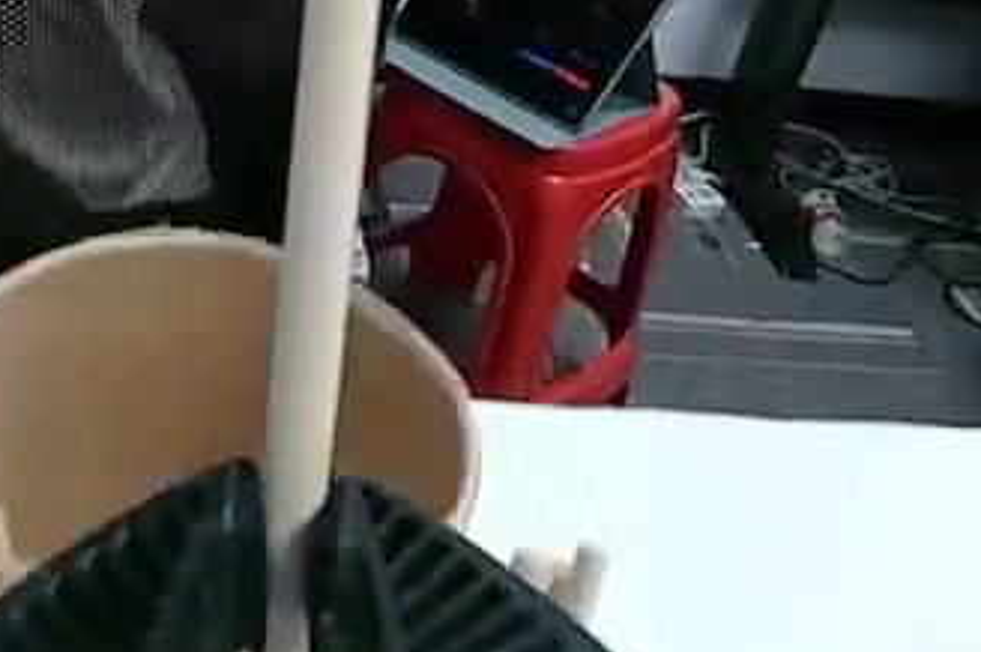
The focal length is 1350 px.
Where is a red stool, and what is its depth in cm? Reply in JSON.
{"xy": [515, 207], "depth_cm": 130.6}
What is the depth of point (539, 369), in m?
1.404
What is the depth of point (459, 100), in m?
1.321
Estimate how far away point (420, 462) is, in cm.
20.8
